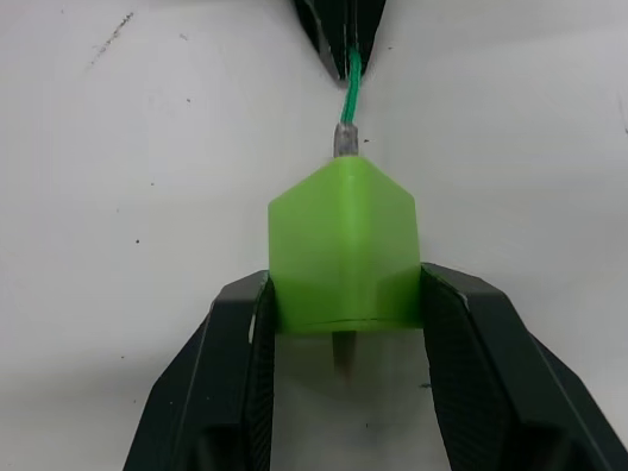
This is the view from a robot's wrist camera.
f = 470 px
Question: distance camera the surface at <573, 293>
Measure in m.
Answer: 0.107m

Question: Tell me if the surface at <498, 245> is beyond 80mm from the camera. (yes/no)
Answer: Yes

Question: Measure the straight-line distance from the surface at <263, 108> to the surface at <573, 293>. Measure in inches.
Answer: 3.4in

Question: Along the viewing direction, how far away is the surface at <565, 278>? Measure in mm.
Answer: 108mm

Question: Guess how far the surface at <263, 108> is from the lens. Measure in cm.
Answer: 11.7cm

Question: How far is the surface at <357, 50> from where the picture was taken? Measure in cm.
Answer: 11.3cm

